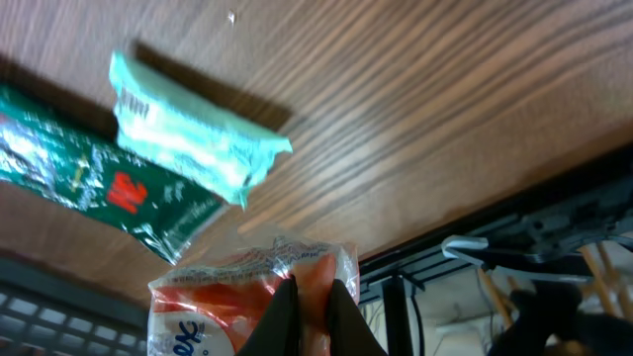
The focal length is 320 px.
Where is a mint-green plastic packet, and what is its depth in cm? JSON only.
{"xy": [179, 132], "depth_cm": 22.4}
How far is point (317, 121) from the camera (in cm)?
24.0
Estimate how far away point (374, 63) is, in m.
0.206
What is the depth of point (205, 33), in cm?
20.1
